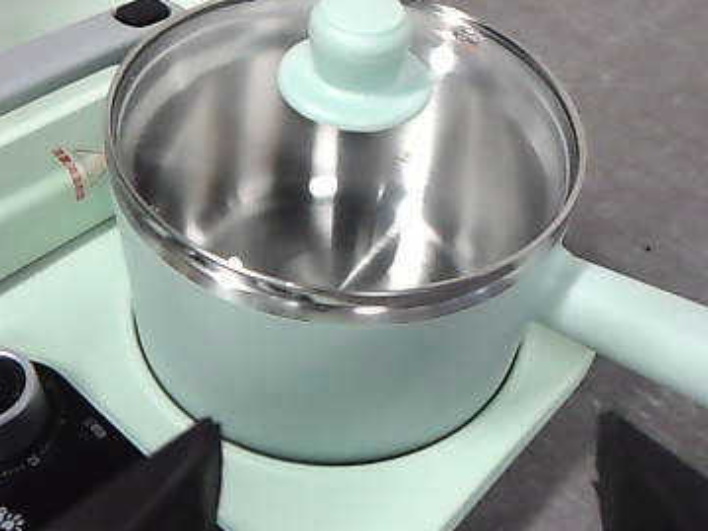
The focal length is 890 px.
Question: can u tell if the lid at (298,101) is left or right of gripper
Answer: left

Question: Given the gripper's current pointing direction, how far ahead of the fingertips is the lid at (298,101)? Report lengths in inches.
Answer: approx. 6.5 in

